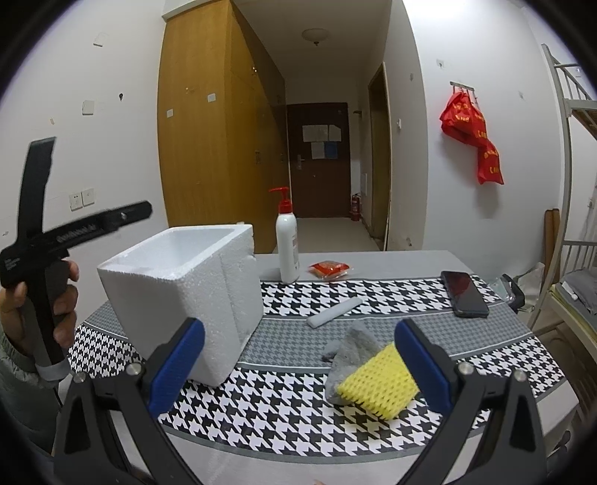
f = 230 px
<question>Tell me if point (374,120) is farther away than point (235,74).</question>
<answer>Yes</answer>
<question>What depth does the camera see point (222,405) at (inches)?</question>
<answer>8.7 inches</answer>
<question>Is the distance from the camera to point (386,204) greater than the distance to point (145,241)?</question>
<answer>Yes</answer>
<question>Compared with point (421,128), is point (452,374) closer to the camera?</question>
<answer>Yes</answer>
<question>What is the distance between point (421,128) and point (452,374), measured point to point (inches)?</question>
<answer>61.5 inches</answer>
